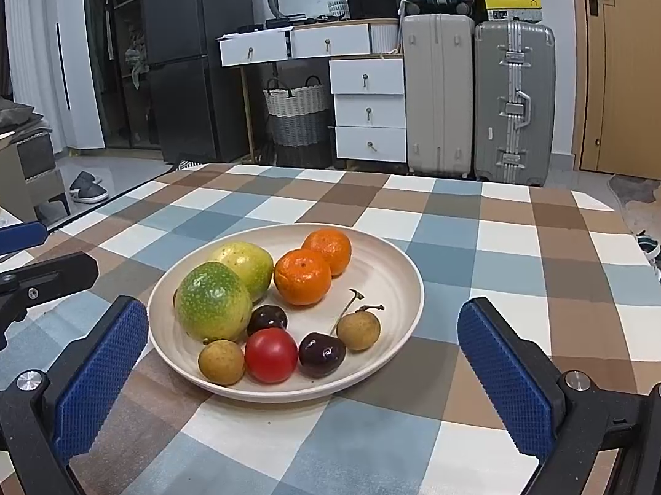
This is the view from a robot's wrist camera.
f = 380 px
<question>Would turning the camera left swing it toward or away from the yellow-green fruit seen at 222,360?</question>
<answer>Toward.</answer>
<question>Pushed sideways the long way to the frame's border, which border does the green fruit seen at 211,296 hit, right or left?</question>
<answer>Right.</answer>
